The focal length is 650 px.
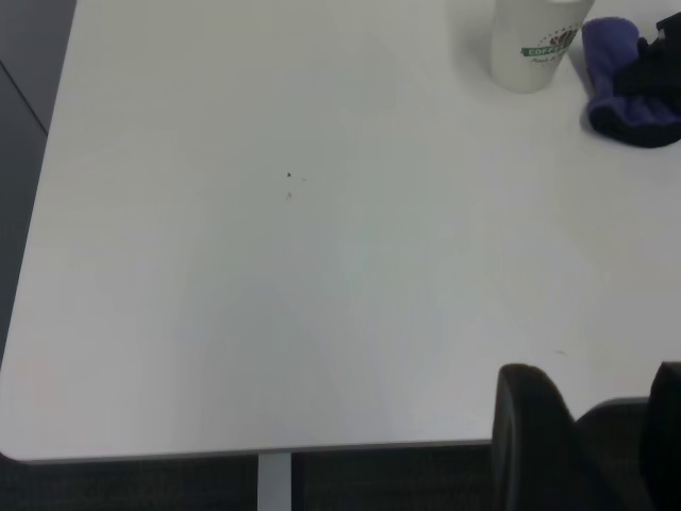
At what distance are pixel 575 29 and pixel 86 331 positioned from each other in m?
0.46

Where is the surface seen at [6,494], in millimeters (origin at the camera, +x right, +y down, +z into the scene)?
(-635, 432, 1225)

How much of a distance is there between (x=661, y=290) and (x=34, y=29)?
0.86 m

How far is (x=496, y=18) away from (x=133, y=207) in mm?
353

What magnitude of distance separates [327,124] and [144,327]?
9.58 inches

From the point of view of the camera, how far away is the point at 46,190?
0.57 meters

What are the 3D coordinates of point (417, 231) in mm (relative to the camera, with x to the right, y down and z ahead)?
(59, -27, 545)

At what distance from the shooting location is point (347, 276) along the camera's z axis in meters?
0.53

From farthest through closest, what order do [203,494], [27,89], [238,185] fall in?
[203,494] > [27,89] > [238,185]

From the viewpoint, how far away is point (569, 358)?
0.49 m

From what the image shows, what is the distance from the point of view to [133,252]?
54.4 centimetres

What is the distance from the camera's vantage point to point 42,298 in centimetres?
52.7

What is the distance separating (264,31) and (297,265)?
26.6 cm

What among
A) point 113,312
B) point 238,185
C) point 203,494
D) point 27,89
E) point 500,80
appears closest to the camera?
point 113,312

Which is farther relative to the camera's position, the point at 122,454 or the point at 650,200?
the point at 650,200

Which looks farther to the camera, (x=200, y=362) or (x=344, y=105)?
(x=344, y=105)

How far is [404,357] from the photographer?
49.5cm

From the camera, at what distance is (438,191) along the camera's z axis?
0.56m

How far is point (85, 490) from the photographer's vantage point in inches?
48.09

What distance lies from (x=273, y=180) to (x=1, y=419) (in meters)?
0.28

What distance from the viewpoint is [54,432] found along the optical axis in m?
0.48

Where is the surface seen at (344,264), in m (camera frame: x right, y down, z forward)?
(-0.003, 0.001, 0.533)

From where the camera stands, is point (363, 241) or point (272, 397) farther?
point (363, 241)
